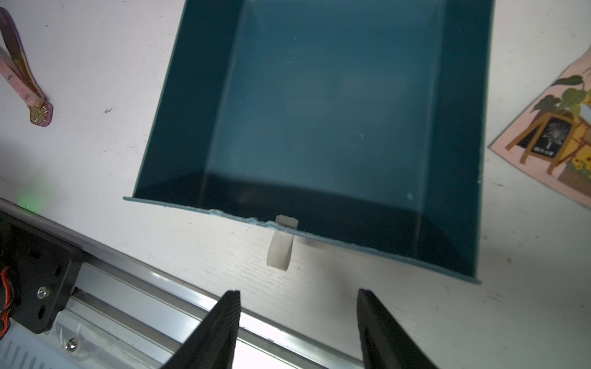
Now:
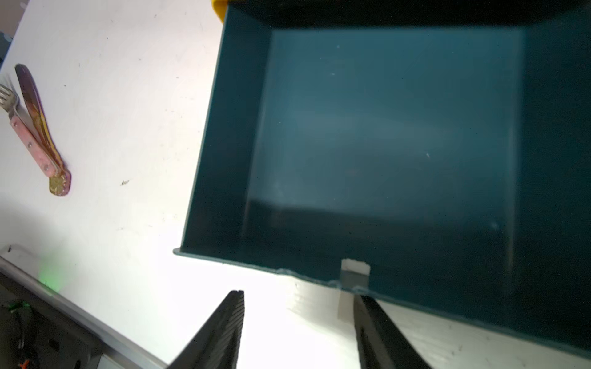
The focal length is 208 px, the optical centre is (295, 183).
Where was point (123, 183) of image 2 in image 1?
[106, 111]
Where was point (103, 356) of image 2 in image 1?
[84, 263]
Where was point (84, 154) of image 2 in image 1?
[66, 87]
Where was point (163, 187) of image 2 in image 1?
[146, 113]
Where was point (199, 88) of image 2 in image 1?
hidden
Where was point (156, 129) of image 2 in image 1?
[140, 62]
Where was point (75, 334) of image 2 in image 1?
[56, 243]
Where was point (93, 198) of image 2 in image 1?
[75, 127]
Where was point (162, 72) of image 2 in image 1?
[147, 11]
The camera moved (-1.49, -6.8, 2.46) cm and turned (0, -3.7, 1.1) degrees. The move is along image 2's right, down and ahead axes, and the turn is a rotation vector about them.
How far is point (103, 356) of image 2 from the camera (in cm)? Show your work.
In image 1: (84, 263)
Lens distortion: small, but non-square pixels can throw off triangulation
Estimated depth ≈ 18.5 cm
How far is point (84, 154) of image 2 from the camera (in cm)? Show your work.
In image 1: (66, 87)
Lens distortion: small, but non-square pixels can throw off triangulation
Estimated depth ≈ 23.1 cm
